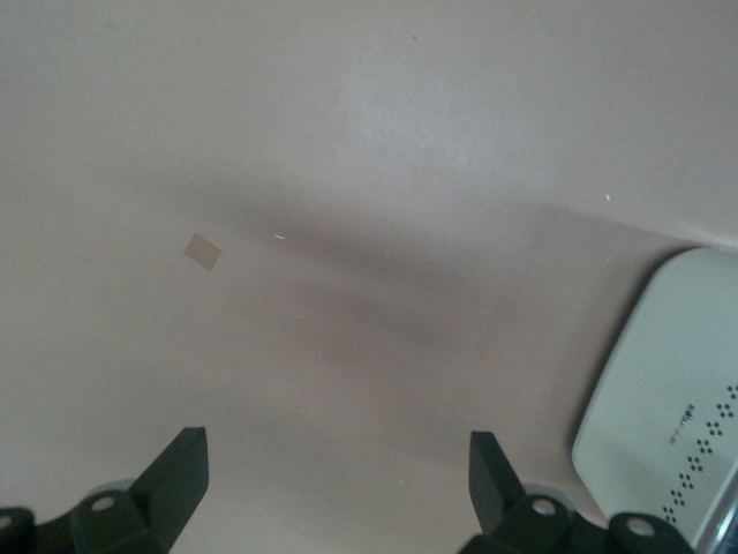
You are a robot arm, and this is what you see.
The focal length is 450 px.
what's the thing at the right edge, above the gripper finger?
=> It's a rounded white object with a row of dark dot clusters and a shiny metallic edge, possibly a toaster.
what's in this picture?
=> Two black gripper fingers over a mostly bare, pale grey surface, with a rounded white object with dark dots at the right and a small brown square on the left.
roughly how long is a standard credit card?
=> About 8.5 cm
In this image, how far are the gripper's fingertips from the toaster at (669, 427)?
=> roughly 27.1 centimetres
